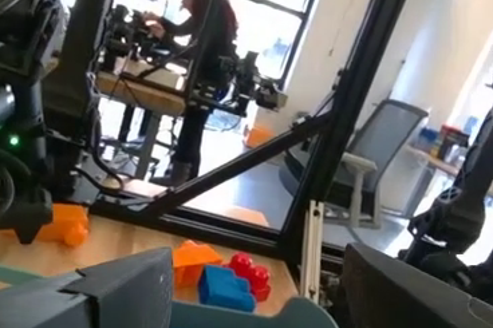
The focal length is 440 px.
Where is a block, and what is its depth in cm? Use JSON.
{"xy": [66, 222], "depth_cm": 52.3}
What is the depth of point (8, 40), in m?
0.365
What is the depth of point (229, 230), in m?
0.679
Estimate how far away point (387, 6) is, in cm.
57.0
